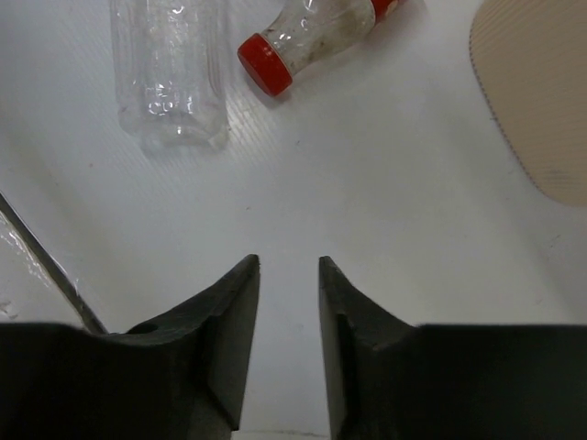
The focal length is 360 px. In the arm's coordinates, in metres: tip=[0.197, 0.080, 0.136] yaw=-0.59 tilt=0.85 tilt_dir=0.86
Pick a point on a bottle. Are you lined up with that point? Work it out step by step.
Bottle: at (170, 93)
Spot straight below the gripper: (272, 237)
Gap right in the image ≈ -0.074 m
Gap up in the image ≈ 0.105 m
Image right, in the arm's axes = (cos(yaw), sin(yaw)) = (cos(-0.59), sin(-0.59)) = (0.831, -0.556)
Image up, in the arm's axes = (-sin(yaw), cos(yaw)) = (0.556, 0.831)
Move = gap right × image right + gap up × image up = -0.074 × (0.831, -0.556) + 0.105 × (0.556, 0.831) = (-0.003, 0.128) m
Target = tip + move = (0.197, 0.080) + (-0.003, 0.128) = (0.194, 0.208) m
Length of the move = √((-0.003)² + 0.128²) = 0.128 m
Lined up (within 0.02 m)? 0.128 ≥ 0.02, so no
